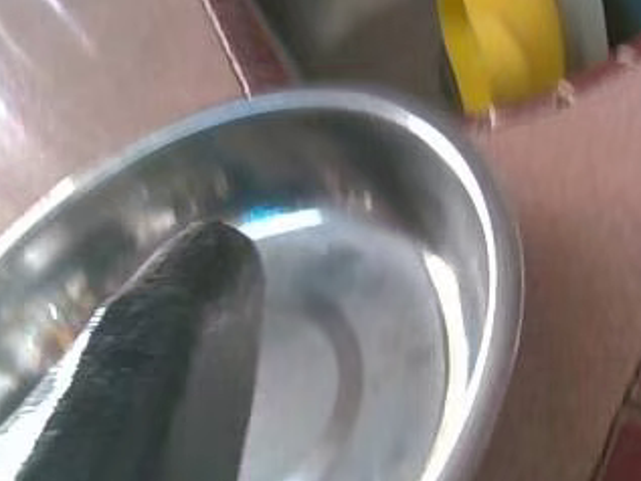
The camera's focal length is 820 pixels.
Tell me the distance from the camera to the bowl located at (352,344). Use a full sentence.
The camera sees the bowl located at (352,344) at a depth of 6.9 inches.
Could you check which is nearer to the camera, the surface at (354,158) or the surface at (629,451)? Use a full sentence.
Comparing how far the surface at (354,158) and the surface at (629,451) are from the camera, the nearer is the surface at (629,451).
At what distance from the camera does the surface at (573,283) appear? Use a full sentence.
From where the picture was taken, the surface at (573,283) is about 6.4 inches away.
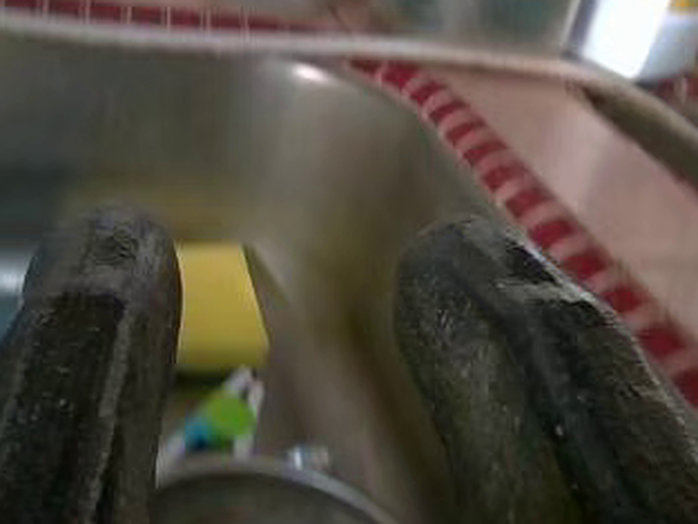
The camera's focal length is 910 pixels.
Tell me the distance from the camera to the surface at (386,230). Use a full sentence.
The camera sees the surface at (386,230) at a depth of 16.0 inches.
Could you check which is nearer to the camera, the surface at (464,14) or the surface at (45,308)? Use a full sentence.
Comparing how far the surface at (464,14) and the surface at (45,308) are from the camera, the nearer is the surface at (45,308).
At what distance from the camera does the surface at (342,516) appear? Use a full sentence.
From where the picture was taken, the surface at (342,516) is about 13.9 inches away.
